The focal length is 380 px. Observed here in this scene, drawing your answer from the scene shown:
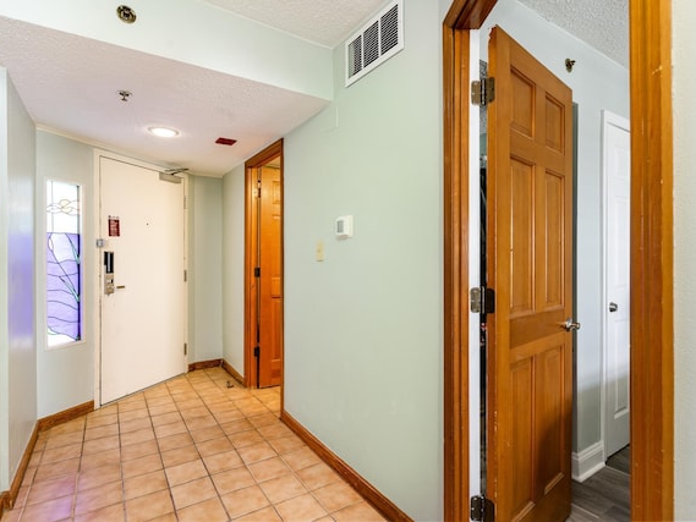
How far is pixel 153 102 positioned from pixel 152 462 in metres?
2.12

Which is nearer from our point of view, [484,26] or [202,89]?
[484,26]

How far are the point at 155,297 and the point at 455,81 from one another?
10.4 feet

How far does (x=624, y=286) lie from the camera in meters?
2.41

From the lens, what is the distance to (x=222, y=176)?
13.6ft

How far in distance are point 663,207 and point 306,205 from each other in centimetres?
207

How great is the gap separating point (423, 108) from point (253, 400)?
2.70 metres

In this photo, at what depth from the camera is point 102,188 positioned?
3030 millimetres

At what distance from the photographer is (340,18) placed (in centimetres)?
194

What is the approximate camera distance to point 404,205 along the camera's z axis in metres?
1.69

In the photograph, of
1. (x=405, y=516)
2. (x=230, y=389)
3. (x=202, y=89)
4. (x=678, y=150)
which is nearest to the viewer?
(x=678, y=150)

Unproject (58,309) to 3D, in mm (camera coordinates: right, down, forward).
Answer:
(-2114, 357, 2728)

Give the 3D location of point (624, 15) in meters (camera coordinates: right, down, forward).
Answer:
(1.39, -1.23, 1.94)

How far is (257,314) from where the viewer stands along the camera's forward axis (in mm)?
3492

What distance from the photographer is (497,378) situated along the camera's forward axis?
1364 mm

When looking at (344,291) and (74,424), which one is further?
(74,424)

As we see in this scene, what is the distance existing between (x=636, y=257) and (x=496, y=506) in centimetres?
115

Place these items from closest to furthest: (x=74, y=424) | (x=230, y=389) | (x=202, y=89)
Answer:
1. (x=202, y=89)
2. (x=74, y=424)
3. (x=230, y=389)

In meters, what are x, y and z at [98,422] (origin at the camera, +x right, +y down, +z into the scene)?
(-1.84, 1.19, 2.77)

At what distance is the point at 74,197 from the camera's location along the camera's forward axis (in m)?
2.83

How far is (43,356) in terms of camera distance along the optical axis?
258 cm

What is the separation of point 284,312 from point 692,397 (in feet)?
8.03

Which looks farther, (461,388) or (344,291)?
(344,291)
